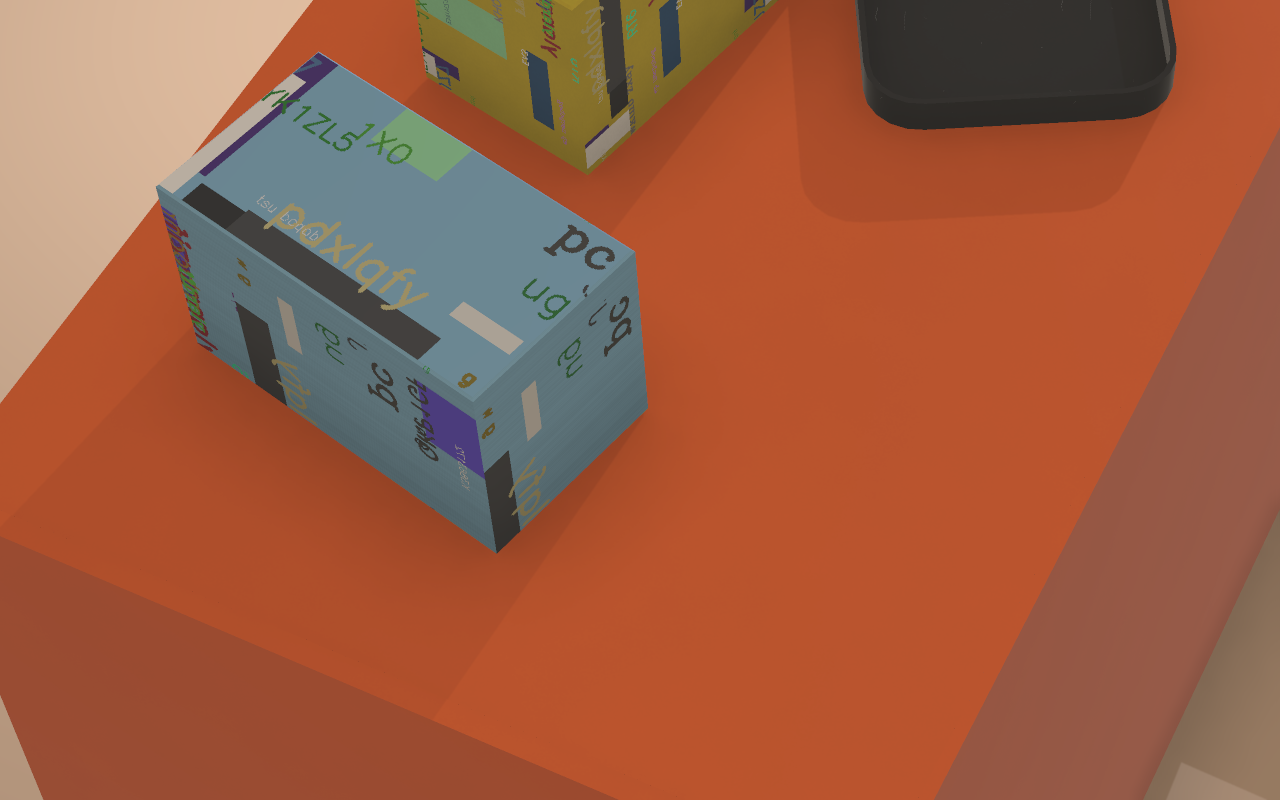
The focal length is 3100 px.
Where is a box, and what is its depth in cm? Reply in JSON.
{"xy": [409, 298], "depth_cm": 86.9}
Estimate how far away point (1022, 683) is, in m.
0.914
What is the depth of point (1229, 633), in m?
1.309
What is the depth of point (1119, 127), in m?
0.994
